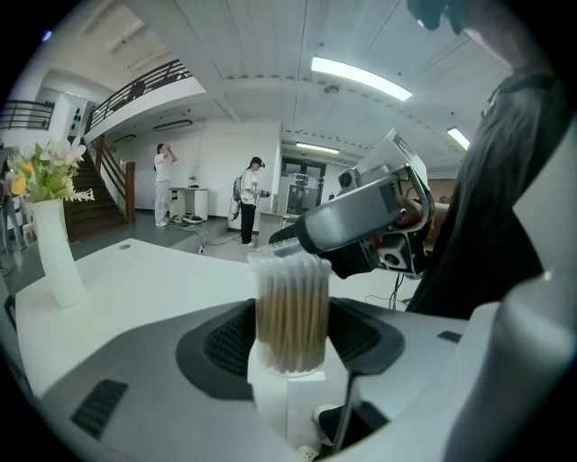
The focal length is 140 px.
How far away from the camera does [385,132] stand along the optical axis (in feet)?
7.364

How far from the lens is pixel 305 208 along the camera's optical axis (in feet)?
18.199

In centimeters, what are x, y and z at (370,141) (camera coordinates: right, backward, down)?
(218.5, -286.4, -240.8)

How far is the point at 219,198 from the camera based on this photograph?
296.9cm

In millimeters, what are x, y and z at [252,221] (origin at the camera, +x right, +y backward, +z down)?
(-688, -2589, -209)

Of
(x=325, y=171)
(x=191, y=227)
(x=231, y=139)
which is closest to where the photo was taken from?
(x=191, y=227)

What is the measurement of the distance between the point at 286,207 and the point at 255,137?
6.437 ft

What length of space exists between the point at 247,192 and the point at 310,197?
3564 millimetres

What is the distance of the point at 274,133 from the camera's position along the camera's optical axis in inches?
105.42

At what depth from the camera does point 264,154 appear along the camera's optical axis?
2.793 metres

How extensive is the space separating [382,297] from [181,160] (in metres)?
4.887

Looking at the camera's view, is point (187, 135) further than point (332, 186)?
No

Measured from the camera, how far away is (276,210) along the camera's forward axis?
7.208 feet

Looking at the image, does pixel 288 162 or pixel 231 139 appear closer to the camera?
pixel 231 139

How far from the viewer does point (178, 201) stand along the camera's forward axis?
2.533 meters

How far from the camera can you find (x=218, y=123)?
8.257ft

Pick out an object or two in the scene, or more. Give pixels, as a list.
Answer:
- cotton swab container [289,312]

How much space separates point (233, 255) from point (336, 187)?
4.712m
